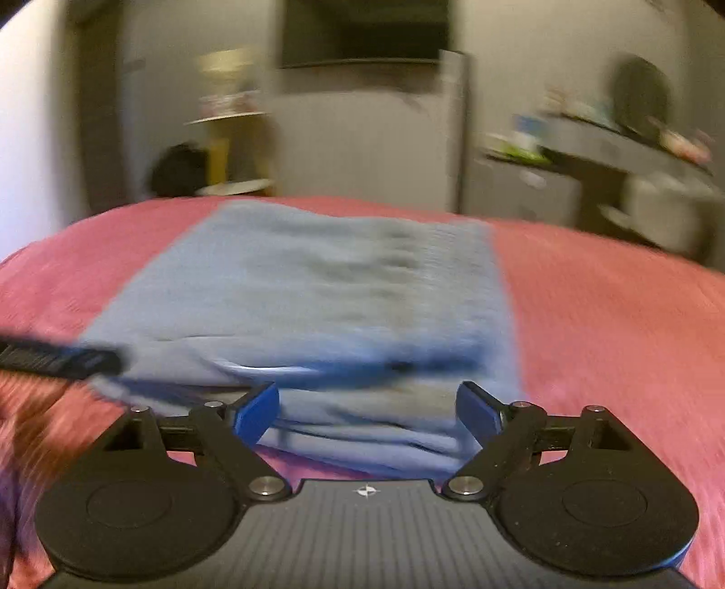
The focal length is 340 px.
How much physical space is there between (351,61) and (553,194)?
118.3cm

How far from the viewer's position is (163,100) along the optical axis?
165.3cm

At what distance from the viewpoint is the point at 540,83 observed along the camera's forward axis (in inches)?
49.17

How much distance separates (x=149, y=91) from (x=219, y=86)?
858 millimetres

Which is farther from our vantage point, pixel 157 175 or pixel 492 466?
pixel 157 175

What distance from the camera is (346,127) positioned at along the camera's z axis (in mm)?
1687

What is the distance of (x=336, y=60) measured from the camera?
1.409 meters

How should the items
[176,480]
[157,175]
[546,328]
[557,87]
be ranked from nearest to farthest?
1. [176,480]
2. [546,328]
3. [557,87]
4. [157,175]

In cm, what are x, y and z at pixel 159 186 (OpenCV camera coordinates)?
(-114.4, -67.9, 153.1)

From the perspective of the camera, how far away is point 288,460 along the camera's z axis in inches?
6.96

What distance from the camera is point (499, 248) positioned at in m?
0.485

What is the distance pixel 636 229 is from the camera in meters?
1.062

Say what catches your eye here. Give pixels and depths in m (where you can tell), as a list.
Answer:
- bedspread (611, 317): 0.331 m
- pants (317, 290)

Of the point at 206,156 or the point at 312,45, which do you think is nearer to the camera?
the point at 312,45

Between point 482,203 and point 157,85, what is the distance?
2195 millimetres

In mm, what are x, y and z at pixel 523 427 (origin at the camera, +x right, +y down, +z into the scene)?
(41, 31, 80)

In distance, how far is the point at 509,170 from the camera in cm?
124.2

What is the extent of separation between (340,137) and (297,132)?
254 millimetres
